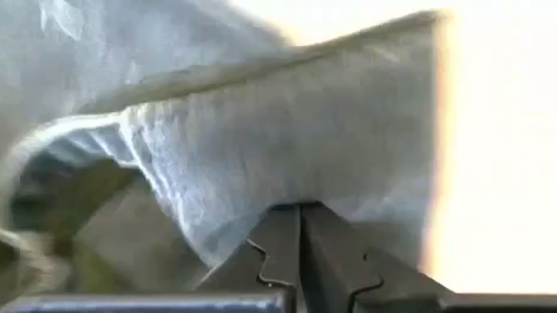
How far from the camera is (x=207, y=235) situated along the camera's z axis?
10.6 centimetres

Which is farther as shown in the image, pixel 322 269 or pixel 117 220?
pixel 117 220

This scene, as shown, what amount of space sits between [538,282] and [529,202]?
0.040 metres

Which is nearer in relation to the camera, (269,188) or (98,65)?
(269,188)

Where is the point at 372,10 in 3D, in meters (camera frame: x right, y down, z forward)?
(0.048, -0.074, 0.193)

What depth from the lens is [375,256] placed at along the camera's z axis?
2.76 inches

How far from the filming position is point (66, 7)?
14.7cm

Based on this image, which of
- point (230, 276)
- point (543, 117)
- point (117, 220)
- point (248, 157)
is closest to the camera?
point (230, 276)

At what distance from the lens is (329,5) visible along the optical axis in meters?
0.186

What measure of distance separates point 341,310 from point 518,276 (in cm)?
17.0

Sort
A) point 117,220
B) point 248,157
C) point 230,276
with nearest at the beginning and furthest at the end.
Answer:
point 230,276 < point 248,157 < point 117,220

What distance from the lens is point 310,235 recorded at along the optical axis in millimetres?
83

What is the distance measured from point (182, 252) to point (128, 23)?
9.2 centimetres

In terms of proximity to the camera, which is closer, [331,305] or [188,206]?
[331,305]

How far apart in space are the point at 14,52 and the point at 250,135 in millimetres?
110

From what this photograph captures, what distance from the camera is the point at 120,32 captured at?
149mm

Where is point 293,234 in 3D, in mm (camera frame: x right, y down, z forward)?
(3, 16, 79)

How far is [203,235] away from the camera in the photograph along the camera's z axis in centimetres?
10.6

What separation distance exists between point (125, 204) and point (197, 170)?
48 mm

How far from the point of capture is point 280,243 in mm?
74

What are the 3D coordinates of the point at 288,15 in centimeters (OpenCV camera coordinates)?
(0.5, -6.5, 17.7)

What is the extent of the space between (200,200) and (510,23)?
21.2cm

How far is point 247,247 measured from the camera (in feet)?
0.237
